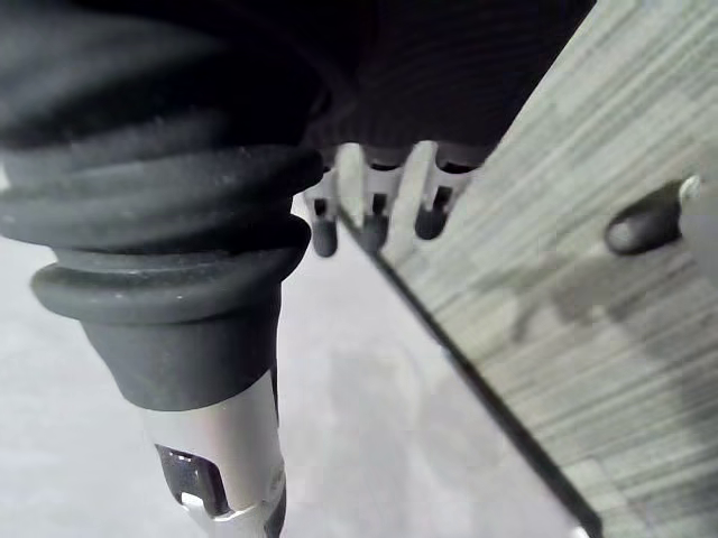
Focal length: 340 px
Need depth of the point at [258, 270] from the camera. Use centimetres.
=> Around 5.5 centimetres.
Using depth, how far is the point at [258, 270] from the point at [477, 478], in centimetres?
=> Around 47.7 centimetres.
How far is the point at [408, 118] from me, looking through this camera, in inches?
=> Around 3.4 inches.
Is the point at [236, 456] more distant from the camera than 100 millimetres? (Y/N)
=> N.
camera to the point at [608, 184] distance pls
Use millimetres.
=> Around 468 millimetres.
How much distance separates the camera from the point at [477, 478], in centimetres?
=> Around 42.7 centimetres.
